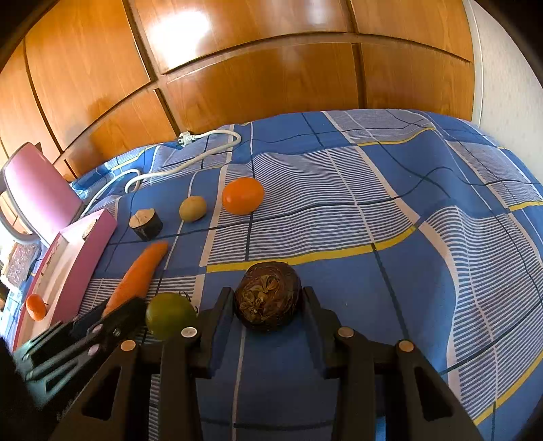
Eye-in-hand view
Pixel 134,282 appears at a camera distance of 5.6 inches.
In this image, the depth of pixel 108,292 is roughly 6.4 inches.
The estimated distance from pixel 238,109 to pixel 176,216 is 10.5 inches.
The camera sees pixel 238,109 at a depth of 13.8 inches.
